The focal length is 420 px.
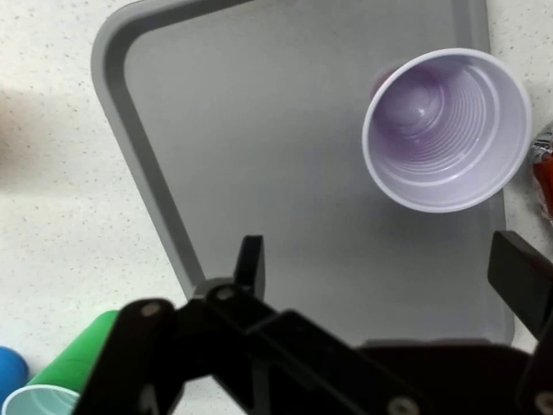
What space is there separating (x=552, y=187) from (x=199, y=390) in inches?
16.58

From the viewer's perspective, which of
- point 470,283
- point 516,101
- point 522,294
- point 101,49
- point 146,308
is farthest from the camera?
point 470,283

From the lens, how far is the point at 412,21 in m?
0.314

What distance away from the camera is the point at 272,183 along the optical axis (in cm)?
38.0

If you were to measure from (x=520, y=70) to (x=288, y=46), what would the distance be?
0.604 ft

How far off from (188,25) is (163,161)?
0.383ft

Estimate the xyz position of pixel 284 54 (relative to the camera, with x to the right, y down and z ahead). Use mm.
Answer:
(6, -122, 334)

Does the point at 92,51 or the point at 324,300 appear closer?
the point at 92,51

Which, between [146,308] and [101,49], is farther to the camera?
[101,49]

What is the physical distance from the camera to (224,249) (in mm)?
413

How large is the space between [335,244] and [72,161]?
0.254 metres

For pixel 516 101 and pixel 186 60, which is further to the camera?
pixel 186 60

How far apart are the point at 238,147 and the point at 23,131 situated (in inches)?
7.60

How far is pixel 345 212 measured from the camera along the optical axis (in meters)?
0.384

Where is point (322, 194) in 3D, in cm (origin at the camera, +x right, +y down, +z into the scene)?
(4.2, -1.2, 37.9)

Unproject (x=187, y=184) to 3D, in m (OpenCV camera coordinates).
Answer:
(-0.081, -0.021, 0.389)

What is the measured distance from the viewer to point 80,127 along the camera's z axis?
14.97 inches

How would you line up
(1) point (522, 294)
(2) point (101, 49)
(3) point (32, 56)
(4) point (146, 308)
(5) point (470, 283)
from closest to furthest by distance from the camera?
(4) point (146, 308) → (1) point (522, 294) → (2) point (101, 49) → (3) point (32, 56) → (5) point (470, 283)

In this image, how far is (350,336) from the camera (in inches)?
17.39

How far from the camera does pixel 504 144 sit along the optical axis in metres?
0.248

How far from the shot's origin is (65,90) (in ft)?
1.207

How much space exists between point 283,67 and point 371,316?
0.850ft

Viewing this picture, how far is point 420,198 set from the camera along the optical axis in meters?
0.264
